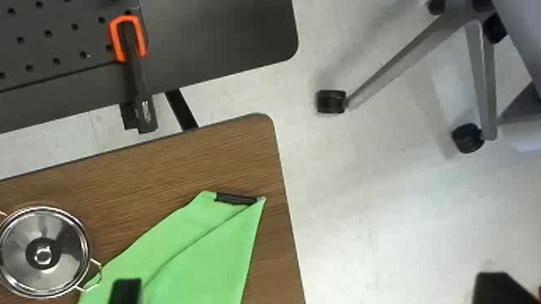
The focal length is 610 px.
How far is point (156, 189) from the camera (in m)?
0.671
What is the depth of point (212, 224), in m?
0.687
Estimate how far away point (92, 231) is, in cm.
66.6
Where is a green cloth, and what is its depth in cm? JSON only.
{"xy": [187, 258], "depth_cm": 68.8}
